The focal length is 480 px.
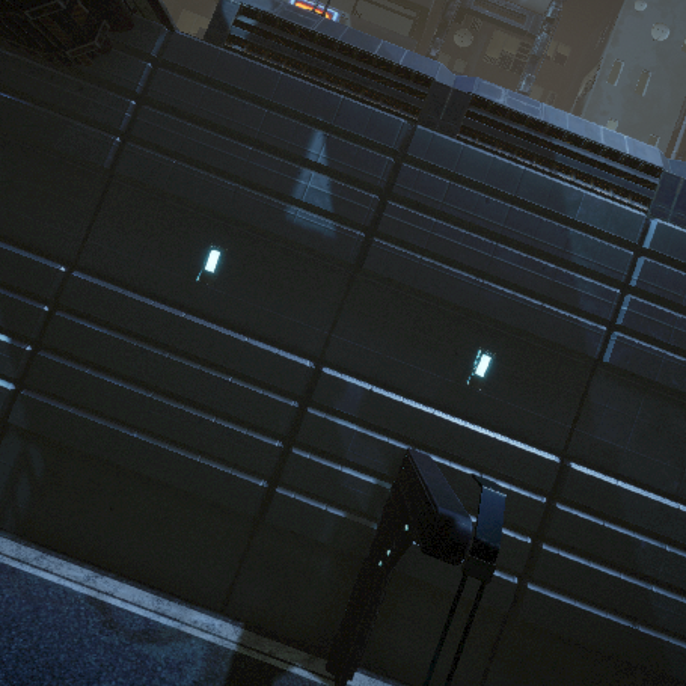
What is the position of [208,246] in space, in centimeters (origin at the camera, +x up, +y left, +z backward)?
(226, 308, -1102)

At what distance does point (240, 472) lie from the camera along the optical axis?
11.1 metres

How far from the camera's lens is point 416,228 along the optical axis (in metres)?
10.8

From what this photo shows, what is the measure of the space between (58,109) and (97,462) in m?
8.04

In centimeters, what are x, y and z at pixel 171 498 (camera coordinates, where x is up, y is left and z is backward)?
(-340, 383, -1132)

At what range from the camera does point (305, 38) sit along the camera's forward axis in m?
11.1

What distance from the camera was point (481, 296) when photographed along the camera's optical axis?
10.9 meters

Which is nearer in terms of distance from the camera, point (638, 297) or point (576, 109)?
point (638, 297)

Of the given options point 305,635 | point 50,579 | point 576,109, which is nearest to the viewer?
point 50,579

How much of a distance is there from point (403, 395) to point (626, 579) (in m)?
6.40

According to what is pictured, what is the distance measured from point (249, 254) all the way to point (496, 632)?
10.2m

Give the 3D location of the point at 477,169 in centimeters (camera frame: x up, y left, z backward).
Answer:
(403, -311, -1071)

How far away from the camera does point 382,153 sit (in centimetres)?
1090

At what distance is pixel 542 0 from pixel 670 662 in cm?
2710

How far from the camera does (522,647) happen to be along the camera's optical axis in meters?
11.5

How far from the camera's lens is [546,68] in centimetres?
2718

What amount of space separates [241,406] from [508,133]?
359 inches

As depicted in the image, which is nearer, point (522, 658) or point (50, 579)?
point (50, 579)

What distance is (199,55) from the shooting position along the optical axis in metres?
10.6

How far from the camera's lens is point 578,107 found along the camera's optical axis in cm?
2428

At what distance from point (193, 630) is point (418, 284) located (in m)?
8.68

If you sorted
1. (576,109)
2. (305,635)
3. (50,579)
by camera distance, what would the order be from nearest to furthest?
(50,579)
(305,635)
(576,109)
